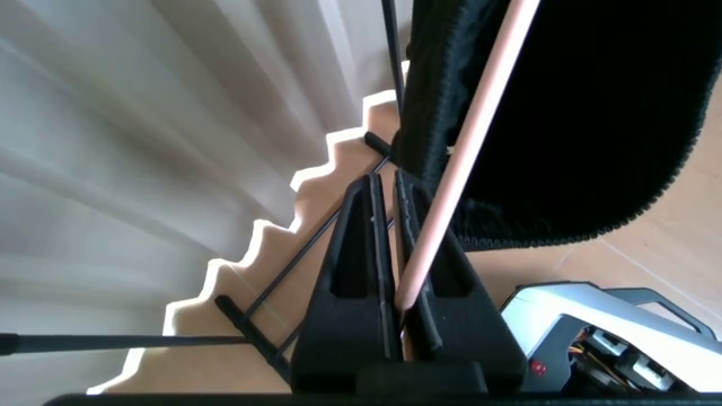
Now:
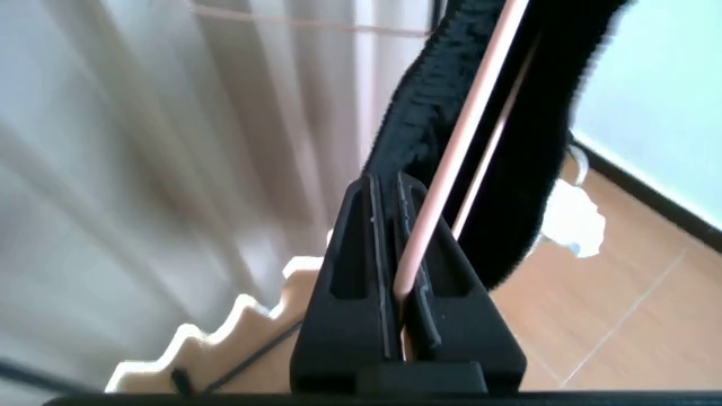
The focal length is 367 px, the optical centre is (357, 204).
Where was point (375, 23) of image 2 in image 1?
out of view
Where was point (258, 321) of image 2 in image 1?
[281, 237]
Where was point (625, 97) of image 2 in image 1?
out of view
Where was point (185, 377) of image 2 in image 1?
[228, 301]
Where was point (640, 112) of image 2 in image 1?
out of view
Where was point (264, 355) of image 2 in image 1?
[295, 268]
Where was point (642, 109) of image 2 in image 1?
out of view
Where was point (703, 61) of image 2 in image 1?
out of view
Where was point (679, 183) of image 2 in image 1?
out of view
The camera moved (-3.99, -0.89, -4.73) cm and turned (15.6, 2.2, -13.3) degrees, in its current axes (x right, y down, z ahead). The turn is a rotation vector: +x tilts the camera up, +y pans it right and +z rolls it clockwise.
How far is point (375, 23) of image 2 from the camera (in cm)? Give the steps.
Match in image 1: out of view, so can't triangulate
Depth by eye ≈ 80.1 cm
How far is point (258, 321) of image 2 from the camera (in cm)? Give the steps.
Match in image 1: (281, 237)
Lens distortion: small
Corrected for the turn = (281, 237) rotated by (-15.6, -2.2, 13.3) degrees = (243, 321)
Parallax in x = 243 - 258 = -15 px
Pixels from centre = 243 - 357 = -114 px
Depth = (focal length * move right - pixels from centre * move ahead) / parallax = (367 * (-3.99) - (-114) * (-4.73)) / (-15) = (-1464.33 - 539.22) / (-15) = -2003.55 / (-15) = 133.6 cm
